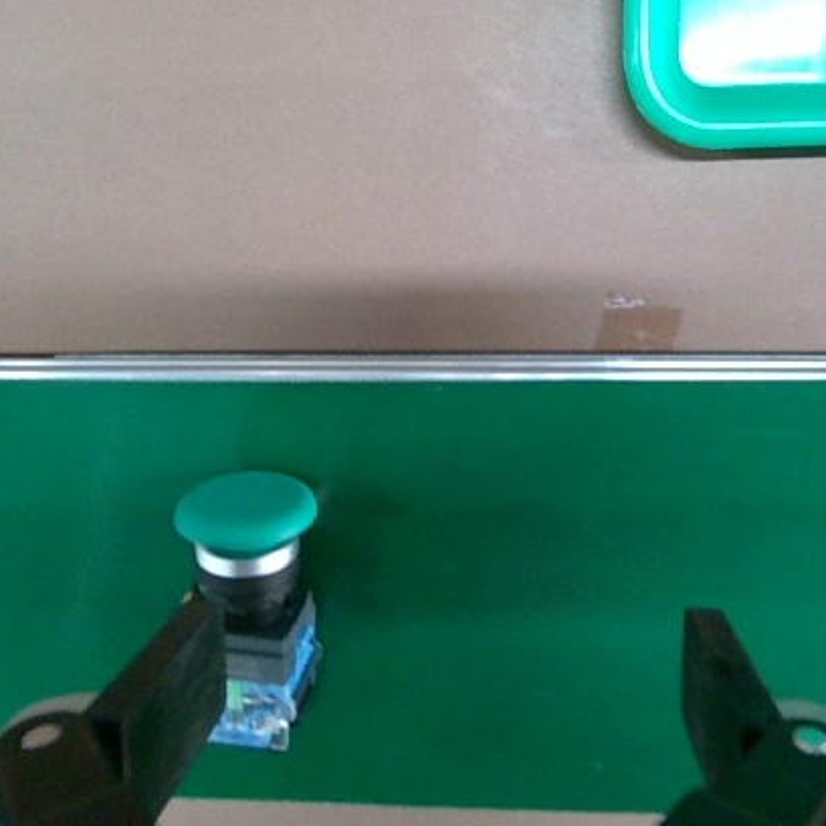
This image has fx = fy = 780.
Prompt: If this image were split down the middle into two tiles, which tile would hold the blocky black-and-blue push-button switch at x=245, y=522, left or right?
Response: left

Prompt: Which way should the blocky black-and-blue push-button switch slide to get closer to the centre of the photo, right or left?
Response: right

